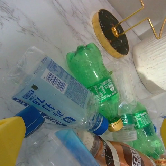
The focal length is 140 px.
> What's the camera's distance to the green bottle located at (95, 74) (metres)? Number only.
0.221
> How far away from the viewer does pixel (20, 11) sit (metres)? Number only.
0.223
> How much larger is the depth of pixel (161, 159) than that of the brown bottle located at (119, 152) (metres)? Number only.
0.099
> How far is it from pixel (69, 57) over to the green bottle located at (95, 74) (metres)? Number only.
0.053
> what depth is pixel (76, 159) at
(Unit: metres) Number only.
0.195
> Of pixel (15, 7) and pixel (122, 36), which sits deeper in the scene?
pixel (122, 36)
